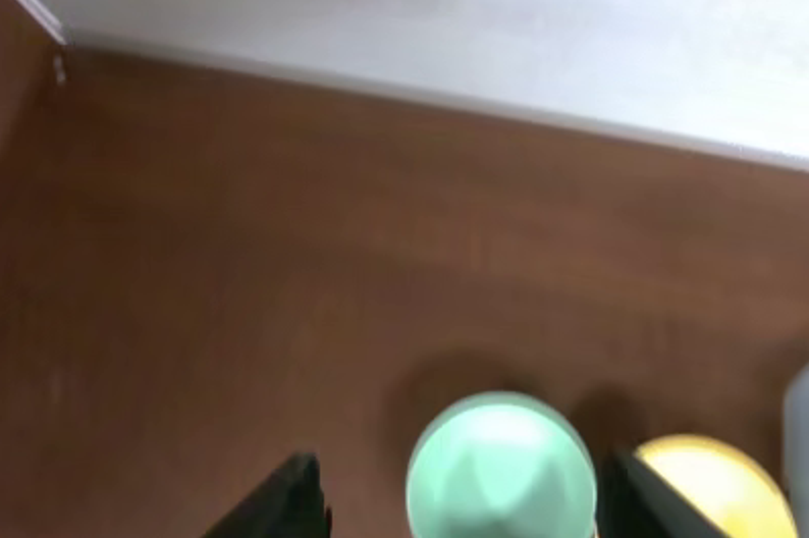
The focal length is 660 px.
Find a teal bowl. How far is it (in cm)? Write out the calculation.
Pixel: (500, 471)
Edge pixels: (411, 524), (591, 466)
Size in the image = √((591 − 411)² + (524 − 466)²) = 189 px
Real size ≈ 12.4 cm
Depth = focal length × real size ÷ size in the image = 660 × 12.4 ÷ 189 = 43.3 cm
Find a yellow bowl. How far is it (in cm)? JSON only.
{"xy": [704, 465], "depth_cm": 42.7}
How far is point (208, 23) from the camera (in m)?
0.576
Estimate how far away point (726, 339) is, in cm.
49.2
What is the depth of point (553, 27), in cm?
46.6
